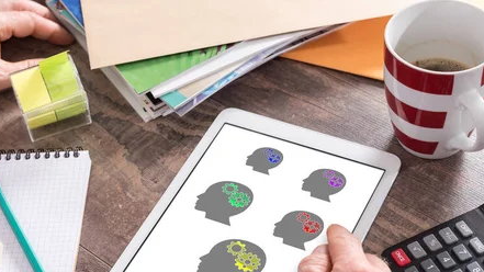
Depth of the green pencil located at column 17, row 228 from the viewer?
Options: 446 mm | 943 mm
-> 943 mm
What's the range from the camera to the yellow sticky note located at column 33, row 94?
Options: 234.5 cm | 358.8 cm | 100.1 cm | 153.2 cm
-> 100.1 cm
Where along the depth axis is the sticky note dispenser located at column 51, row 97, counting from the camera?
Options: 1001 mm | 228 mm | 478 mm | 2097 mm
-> 1001 mm
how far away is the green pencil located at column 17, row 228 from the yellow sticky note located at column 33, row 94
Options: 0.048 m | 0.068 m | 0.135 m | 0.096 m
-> 0.135 m
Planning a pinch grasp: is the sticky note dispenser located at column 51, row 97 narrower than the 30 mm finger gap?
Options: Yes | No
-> No
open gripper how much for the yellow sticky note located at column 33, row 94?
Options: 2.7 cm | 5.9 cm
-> 2.7 cm
